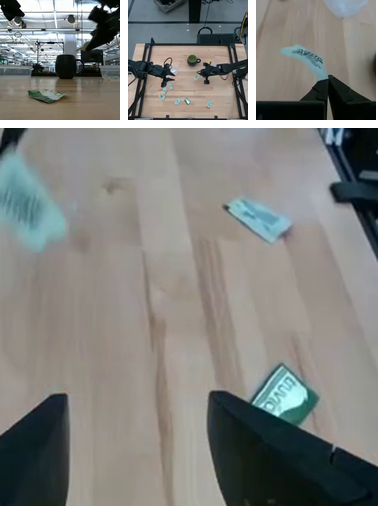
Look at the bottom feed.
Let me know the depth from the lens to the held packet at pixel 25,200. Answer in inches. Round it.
~11 inches
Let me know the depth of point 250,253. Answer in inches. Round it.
~18 inches
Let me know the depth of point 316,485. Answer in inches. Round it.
~3 inches
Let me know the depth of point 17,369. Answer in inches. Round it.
~12 inches
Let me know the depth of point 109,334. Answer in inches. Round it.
~14 inches
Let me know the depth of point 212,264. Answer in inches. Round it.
~17 inches
